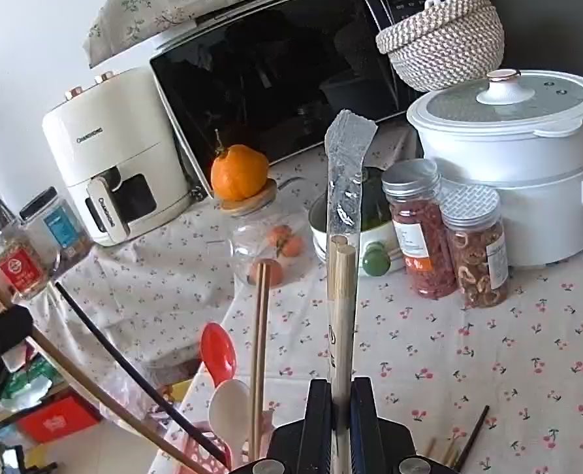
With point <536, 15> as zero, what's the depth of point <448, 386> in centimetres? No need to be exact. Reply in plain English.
That's about -20 cm.
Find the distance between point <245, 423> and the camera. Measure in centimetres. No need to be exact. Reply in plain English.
Roughly 25 cm.
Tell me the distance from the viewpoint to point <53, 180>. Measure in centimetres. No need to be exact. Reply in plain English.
Looks like 87 cm.
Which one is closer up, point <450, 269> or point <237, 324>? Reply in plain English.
The nearer one is point <450, 269>.
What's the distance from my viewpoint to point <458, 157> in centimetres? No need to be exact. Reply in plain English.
Around 36 cm.
